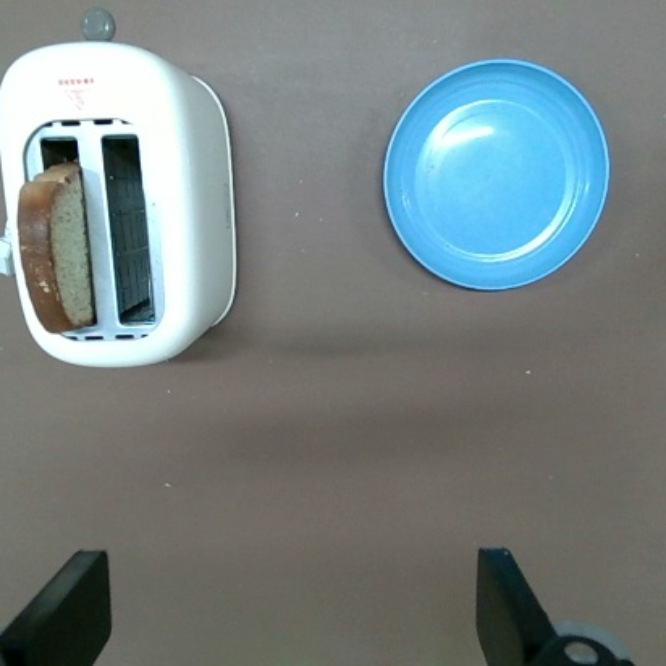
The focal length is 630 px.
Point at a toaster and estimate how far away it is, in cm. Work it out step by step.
Pixel: (105, 107)
Opposite edges: (106, 42), (106, 366)
Size in the image = 366 - 42 = 324 px
True size ≈ 21.6 cm
Distance = focal length · true size / size in the image = 630 · 21.6 / 324 = 42.0 cm
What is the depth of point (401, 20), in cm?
54.2
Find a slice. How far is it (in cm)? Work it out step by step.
Pixel: (50, 204)
Opposite edges: (47, 172), (62, 332)
Size in the image = √((62 - 47)² + (332 - 172)²) = 161 px
True size ≈ 10.1 cm
Distance = focal length · true size / size in the image = 630 · 10.1 / 161 = 39.5 cm
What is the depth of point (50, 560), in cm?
66.0
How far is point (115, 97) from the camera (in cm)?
40.4
